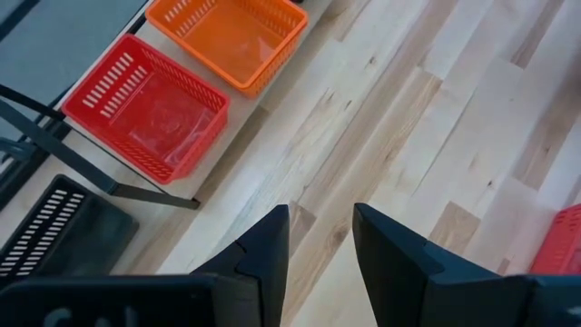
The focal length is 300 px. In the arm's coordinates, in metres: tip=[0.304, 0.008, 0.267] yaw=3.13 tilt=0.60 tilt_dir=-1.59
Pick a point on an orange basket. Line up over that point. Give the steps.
Orange basket: pixel (239, 34)
Spot straight below the gripper: (301, 234)
Error right in the image: about -0.080 m
Error up in the image: about 0.253 m
Image right, in the arm's axes = (cos(yaw), sin(yaw)) = (cos(3.13), sin(3.13)) = (-1.000, 0.012)
Image up, in the arm's axes = (-sin(yaw), cos(yaw)) = (-0.012, -1.000)
Move = error right * image right + error up * image up = -0.080 * (-1.000, 0.012) + 0.253 * (-0.012, -1.000) = (0.077, -0.254) m
New position = tip + move = (0.304, 0.008) + (0.077, -0.254) = (0.381, -0.246) m
Length of the move = sqrt(0.077^2 + (-0.254)^2) = 0.265 m
Lined up before moving (within 0.02 m)? 0.265 >= 0.02, so no
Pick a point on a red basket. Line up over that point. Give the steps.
Red basket: pixel (146, 105)
Spot straight below the gripper: (301, 234)
Error right in the image: about -0.196 m
Error up in the image: about 0.159 m
Image right, in the arm's axes = (cos(yaw), sin(yaw)) = (cos(3.13), sin(3.13)) = (-1.000, 0.012)
Image up, in the arm's axes = (-sin(yaw), cos(yaw)) = (-0.012, -1.000)
Move = error right * image right + error up * image up = -0.196 * (-1.000, 0.012) + 0.159 * (-0.012, -1.000) = (0.194, -0.161) m
New position = tip + move = (0.304, 0.008) + (0.194, -0.161) = (0.498, -0.153) m
Length of the move = sqrt(0.194^2 + (-0.161)^2) = 0.252 m
Lined up before moving (within 0.02 m)? 0.252 >= 0.02, so no
